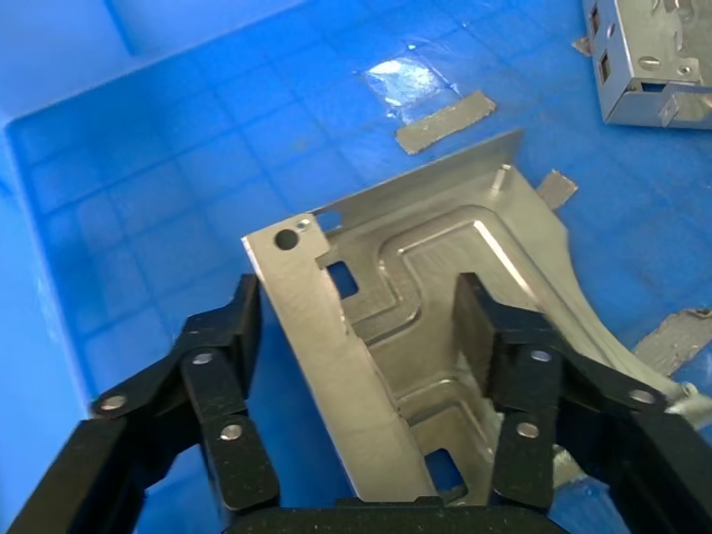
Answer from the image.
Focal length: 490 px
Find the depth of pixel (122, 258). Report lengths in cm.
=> It's roughly 21.9 cm from the lens.
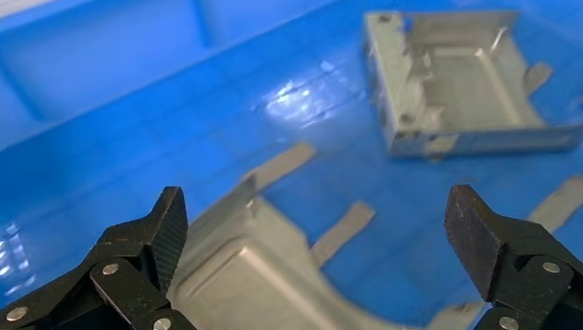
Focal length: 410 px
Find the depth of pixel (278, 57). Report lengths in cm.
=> It's roughly 37.9 cm from the lens.
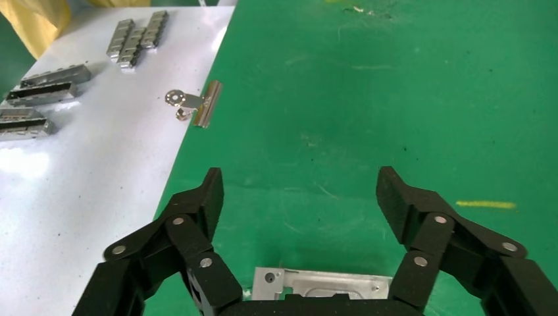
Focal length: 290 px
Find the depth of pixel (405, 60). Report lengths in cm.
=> It's roughly 38.6 cm from the lens.
